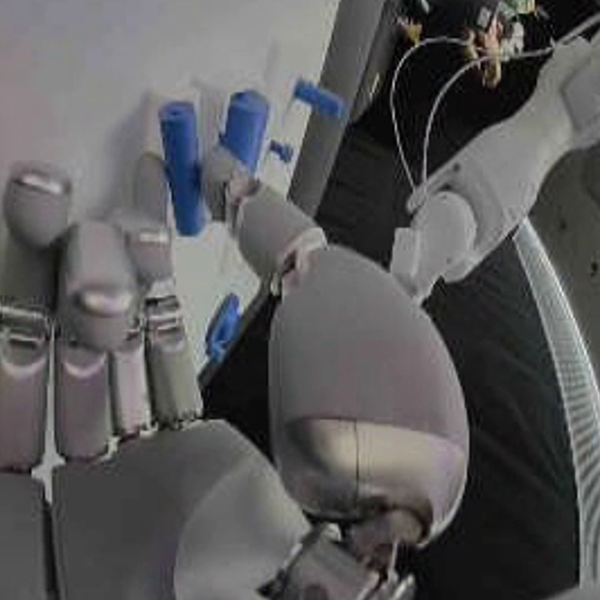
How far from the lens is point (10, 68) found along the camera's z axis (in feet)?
0.144

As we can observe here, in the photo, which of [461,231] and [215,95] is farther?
[461,231]

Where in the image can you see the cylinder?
(183,131)

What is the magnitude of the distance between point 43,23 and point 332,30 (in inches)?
12.50

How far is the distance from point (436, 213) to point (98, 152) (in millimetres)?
396

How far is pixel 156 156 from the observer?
0.116m

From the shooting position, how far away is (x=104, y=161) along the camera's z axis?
0.094 m

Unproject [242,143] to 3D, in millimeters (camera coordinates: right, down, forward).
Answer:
(-26, -61, 139)

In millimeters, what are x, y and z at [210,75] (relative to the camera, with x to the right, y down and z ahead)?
(-41, -91, 131)

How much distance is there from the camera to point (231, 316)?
35.2 centimetres

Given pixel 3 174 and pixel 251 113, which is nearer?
pixel 3 174

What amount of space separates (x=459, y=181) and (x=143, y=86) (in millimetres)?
423

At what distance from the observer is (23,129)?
0.186 ft

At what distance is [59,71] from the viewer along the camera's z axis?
0.194 ft

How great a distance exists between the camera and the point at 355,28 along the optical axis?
384 millimetres

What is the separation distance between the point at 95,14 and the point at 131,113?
0.038 metres

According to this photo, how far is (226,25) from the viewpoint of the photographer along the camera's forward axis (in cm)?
12.4

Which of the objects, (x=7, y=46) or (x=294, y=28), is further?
(x=294, y=28)
